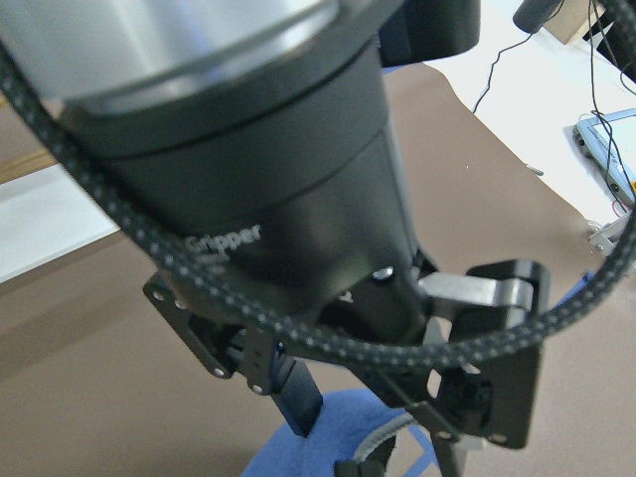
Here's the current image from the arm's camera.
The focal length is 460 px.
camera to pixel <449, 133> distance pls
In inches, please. 25.8
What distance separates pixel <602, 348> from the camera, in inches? 21.1
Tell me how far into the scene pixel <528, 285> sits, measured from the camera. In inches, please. 5.1
